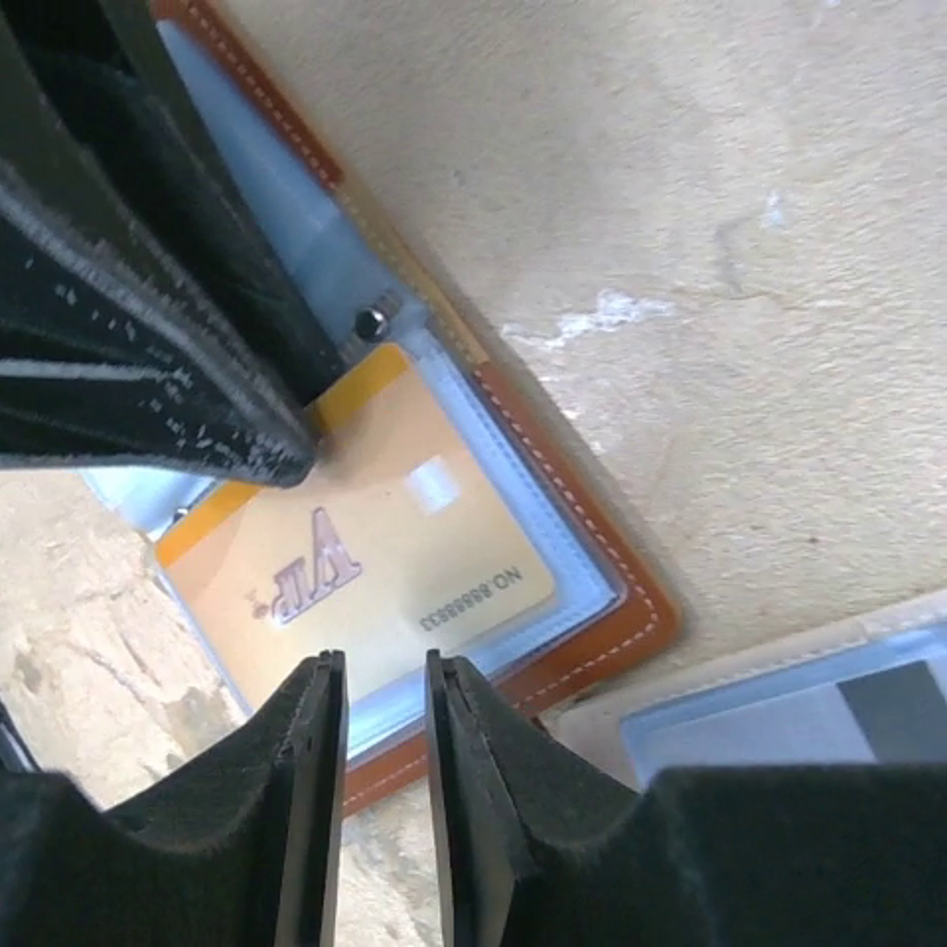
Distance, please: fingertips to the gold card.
About 0.9 inches.
